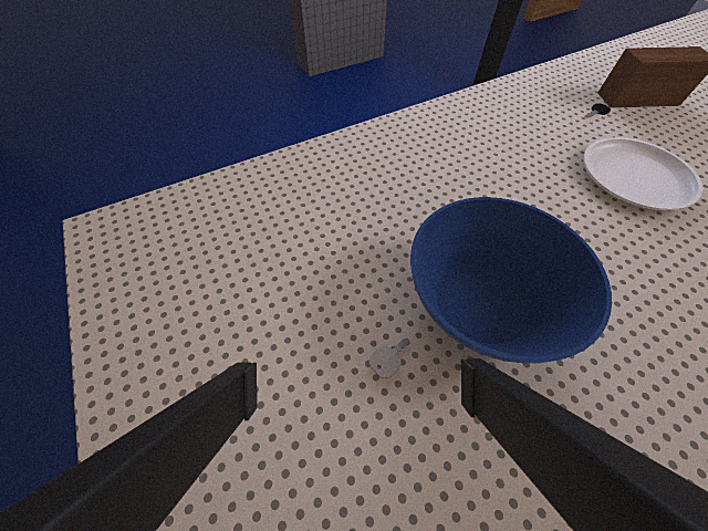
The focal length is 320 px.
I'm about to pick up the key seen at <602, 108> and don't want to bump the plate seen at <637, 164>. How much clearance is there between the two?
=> approximately 2.7 inches
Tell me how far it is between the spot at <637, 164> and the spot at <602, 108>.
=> approximately 5.4 inches
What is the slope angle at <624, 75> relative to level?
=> approximately 89°
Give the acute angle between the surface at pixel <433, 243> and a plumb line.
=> approximately 27°
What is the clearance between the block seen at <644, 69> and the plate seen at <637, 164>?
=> approximately 4.1 inches
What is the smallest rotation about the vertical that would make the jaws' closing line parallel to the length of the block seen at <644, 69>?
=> approximately 2°
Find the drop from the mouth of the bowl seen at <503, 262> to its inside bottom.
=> approximately 2.5 inches
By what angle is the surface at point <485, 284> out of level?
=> approximately 0°
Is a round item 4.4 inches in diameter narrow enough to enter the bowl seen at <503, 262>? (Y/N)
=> Y
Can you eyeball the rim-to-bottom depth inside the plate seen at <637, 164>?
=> approximately 0.4 inches
